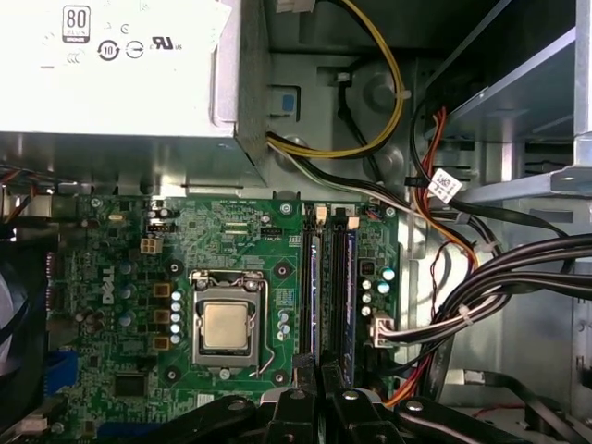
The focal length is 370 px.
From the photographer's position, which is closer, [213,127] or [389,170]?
[213,127]

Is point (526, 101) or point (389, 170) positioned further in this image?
point (389, 170)

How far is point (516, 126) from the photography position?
0.222 meters

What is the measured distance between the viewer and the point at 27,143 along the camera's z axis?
13.1 centimetres

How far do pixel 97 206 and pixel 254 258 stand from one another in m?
0.115

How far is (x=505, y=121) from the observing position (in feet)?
0.703

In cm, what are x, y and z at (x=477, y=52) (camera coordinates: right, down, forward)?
(9.8, -9.2, 19.3)

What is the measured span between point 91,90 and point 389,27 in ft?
0.582

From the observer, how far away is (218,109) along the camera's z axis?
0.114m

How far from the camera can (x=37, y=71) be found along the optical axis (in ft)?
0.375

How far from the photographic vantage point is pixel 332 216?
0.250m

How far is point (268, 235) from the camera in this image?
25.4 centimetres

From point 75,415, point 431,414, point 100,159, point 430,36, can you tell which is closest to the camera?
point 431,414

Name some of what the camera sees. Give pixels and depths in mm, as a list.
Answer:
- printed label [121, 38]: 114 mm

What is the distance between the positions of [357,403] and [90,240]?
223 millimetres

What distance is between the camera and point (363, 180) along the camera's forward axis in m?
0.255

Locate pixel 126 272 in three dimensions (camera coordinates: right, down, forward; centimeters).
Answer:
(-11.3, 3.1, 24.5)
